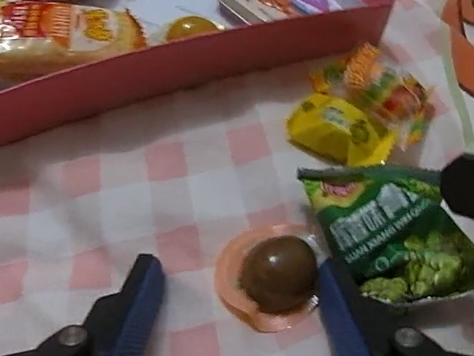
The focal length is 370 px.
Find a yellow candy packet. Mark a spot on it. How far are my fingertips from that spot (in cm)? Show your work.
Where the fingertips would meet: at (236, 265), depth ~ 13.1 cm
Yellow candy packet: at (332, 130), depth ~ 14.4 cm
Forward = object depth - fingertip depth = 14.4 - 13.1 = 1.3 cm
Right of the fingertips ~ 3.8 cm
Down from the fingertips ~ -5.0 cm
Distance = sqrt(forward**2 + right**2 + down**2) = sqrt(1.3**2 + 3.8**2 + (-5.0)**2) = 6.4 cm
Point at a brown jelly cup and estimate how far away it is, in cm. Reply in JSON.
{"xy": [275, 280], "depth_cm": 11.6}
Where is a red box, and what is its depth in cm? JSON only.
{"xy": [143, 84], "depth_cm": 15.1}
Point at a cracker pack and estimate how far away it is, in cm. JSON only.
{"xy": [34, 39], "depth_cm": 13.1}
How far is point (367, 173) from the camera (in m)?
0.123
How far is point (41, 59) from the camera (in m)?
0.132
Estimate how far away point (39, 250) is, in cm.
12.4
